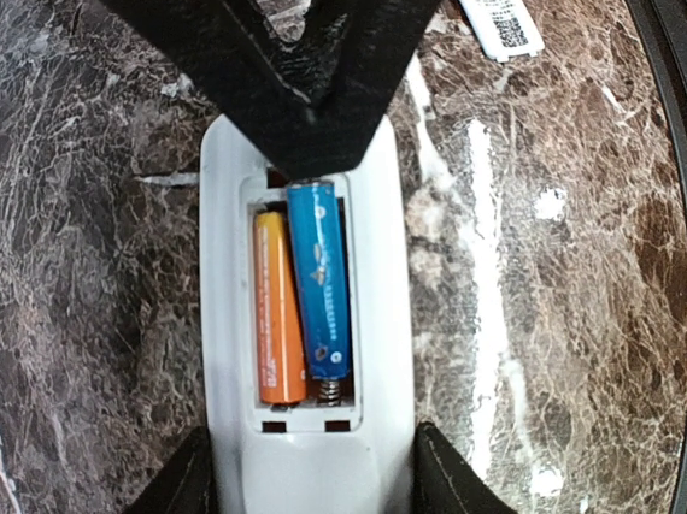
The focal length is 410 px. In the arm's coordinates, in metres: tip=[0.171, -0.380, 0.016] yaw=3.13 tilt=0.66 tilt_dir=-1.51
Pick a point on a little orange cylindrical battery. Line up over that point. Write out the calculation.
Little orange cylindrical battery: pixel (280, 332)
Going straight down, the gripper lands at: (315, 445)
Error right in the picture ≈ -0.006 m
Error up in the picture ≈ 0.029 m
Picture right, in the arm's axes = (cos(yaw), sin(yaw)) = (cos(3.13), sin(3.13)) = (-1.000, 0.012)
Picture up, in the arm's axes = (-sin(yaw), cos(yaw)) = (-0.012, -1.000)
Move = error right · picture right + error up · picture up = -0.006 · (-1.000, 0.012) + 0.029 · (-0.012, -1.000) = (0.006, -0.029) m
New position = tip + move = (0.171, -0.380) + (0.006, -0.029) = (0.177, -0.409) m
Distance to move = √(0.006² + (-0.029)²) = 0.030 m
Lined up before moving (within 0.02 m)? 0.030 ≥ 0.02, so no
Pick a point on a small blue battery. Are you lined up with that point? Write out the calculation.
Small blue battery: pixel (313, 210)
Going straight down, the gripper lands at: (315, 445)
Error right in the picture ≈ 0.001 m
Error up in the picture ≈ 0.054 m
Picture right, in the arm's axes = (cos(yaw), sin(yaw)) = (cos(3.13), sin(3.13)) = (-1.000, 0.012)
Picture up, in the arm's axes = (-sin(yaw), cos(yaw)) = (-0.012, -1.000)
Move = error right · picture right + error up · picture up = 0.001 · (-1.000, 0.012) + 0.054 · (-0.012, -1.000) = (-0.002, -0.054) m
New position = tip + move = (0.171, -0.380) + (-0.002, -0.054) = (0.169, -0.434) m
Distance to move = √((-0.002)² + (-0.054)²) = 0.054 m
Lined up (within 0.02 m)? 0.054 ≥ 0.02, so no
